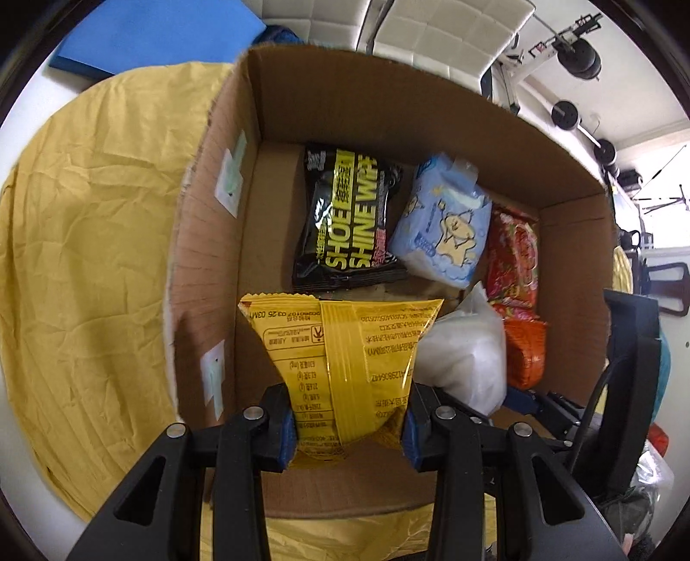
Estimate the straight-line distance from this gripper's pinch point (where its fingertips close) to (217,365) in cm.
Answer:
7.9

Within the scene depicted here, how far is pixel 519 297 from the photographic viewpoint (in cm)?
19.9

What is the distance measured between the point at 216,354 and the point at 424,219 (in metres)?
0.159

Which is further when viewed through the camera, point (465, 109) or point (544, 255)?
point (544, 255)

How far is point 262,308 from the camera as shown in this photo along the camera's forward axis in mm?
94

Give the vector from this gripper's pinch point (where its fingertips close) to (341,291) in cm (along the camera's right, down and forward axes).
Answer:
(-0.1, -3.4, 7.1)

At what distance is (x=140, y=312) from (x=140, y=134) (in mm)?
165

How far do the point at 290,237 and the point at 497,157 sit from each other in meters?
0.178

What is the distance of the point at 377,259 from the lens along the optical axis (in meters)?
0.183

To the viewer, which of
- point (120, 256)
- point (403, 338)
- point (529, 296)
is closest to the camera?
point (403, 338)

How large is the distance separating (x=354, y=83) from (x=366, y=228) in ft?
0.318

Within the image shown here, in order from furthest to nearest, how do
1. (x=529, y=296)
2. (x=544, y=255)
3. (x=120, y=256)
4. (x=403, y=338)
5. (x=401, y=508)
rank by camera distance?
(x=544, y=255) → (x=529, y=296) → (x=120, y=256) → (x=401, y=508) → (x=403, y=338)

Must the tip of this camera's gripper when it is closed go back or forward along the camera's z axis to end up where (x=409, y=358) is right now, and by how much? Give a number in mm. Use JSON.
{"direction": "back", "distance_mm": 44}

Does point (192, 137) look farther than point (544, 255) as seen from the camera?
No

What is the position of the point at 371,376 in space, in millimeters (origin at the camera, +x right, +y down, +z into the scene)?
(9, 28, 84)

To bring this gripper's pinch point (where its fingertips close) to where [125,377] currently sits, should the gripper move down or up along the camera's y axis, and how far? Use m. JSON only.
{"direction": "down", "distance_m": 0.039}

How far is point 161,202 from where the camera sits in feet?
0.560

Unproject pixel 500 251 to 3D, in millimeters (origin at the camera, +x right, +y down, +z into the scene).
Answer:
(138, -34, 206)

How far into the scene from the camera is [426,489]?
125mm

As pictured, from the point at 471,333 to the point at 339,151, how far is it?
15.8 centimetres

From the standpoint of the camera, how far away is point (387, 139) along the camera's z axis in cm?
17.5

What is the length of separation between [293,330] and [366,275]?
101mm

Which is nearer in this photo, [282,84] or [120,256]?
[282,84]

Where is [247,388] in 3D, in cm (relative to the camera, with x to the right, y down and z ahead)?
(-7.5, 7.6, 18.9)

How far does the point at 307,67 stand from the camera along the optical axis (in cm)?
10.8

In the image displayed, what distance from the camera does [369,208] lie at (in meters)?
0.176

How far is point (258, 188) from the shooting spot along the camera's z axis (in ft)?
0.607
